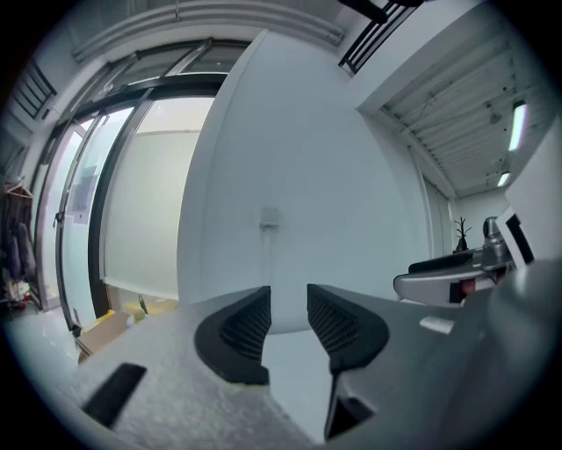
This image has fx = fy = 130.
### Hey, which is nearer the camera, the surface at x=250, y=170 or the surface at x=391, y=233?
The surface at x=250, y=170

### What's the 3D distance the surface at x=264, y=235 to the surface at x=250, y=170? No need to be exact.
Around 299 mm

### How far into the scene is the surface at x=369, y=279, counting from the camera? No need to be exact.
Around 683 mm

